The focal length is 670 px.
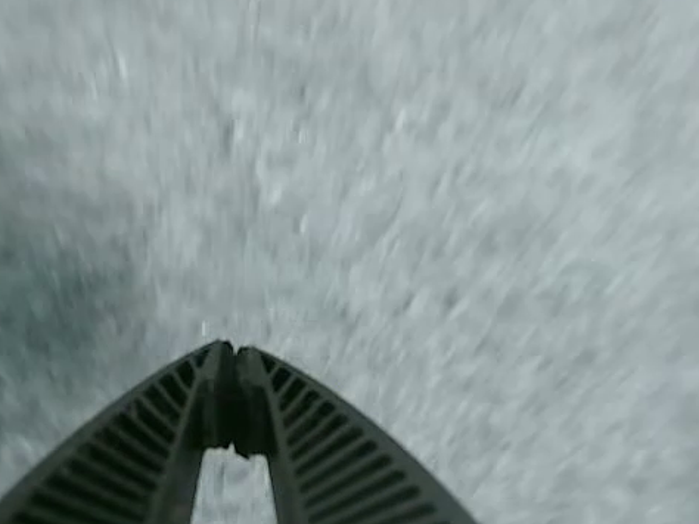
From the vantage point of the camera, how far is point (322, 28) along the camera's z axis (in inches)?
10.06

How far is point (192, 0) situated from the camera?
0.827 feet

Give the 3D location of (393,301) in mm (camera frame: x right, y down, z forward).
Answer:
(14, 13, 227)

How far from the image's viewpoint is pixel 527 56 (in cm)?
26.0

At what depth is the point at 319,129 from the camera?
24.2 centimetres

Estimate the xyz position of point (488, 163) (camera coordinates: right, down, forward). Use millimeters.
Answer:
(50, -36, 246)

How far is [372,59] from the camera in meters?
0.25

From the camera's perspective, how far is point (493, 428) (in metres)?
0.22

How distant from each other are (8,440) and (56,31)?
0.15 meters

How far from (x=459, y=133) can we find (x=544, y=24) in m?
0.06

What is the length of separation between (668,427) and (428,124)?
0.13 meters

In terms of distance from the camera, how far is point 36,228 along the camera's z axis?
8.58 inches

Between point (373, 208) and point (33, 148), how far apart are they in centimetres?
12.2

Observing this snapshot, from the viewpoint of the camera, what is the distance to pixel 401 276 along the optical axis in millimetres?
230

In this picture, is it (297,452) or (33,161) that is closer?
(297,452)

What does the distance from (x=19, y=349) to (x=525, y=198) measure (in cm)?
17.7

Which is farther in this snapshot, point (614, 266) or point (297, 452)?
point (614, 266)

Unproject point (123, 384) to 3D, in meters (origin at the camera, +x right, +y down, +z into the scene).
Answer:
(-0.071, 0.038, 0.208)

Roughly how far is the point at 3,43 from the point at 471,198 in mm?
183

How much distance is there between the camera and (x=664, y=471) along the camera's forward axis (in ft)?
0.72
